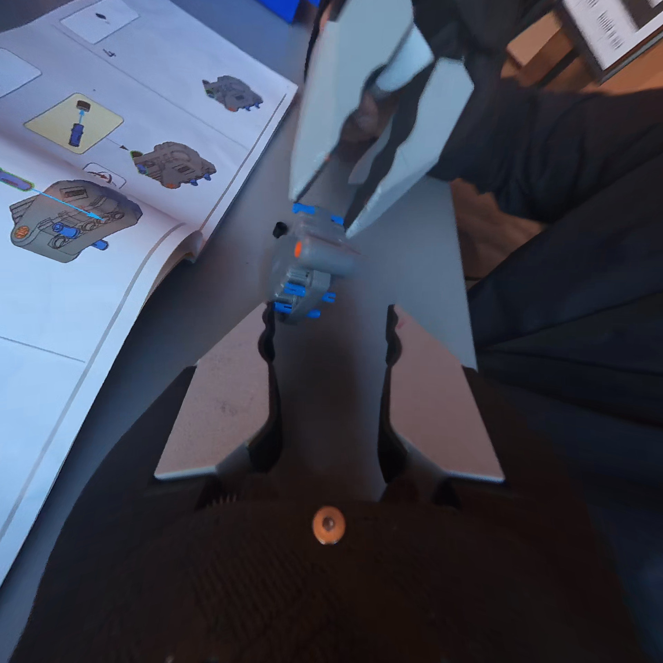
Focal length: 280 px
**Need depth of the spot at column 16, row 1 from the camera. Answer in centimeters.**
15.0 centimeters.

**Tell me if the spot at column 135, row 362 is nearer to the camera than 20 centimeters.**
Yes.

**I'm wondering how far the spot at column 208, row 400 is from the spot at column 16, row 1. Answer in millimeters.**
249 millimeters.

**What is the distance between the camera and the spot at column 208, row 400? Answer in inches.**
3.1 inches.

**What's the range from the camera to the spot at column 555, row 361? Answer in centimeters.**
23.6 centimeters.

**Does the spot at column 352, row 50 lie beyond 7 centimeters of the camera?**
Yes.

